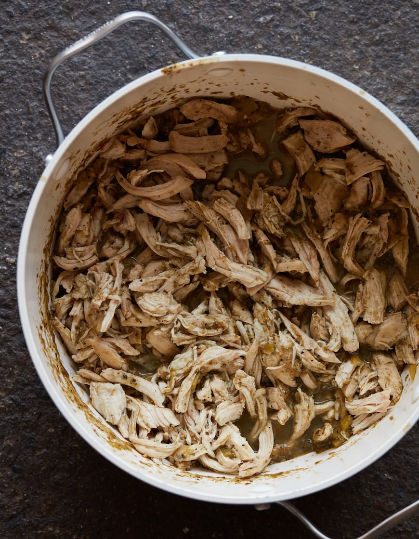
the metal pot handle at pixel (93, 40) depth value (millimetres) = 461
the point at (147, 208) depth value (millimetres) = 546
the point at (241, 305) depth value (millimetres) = 567
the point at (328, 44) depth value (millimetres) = 565
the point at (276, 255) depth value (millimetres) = 565
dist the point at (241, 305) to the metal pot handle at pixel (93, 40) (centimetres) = 21
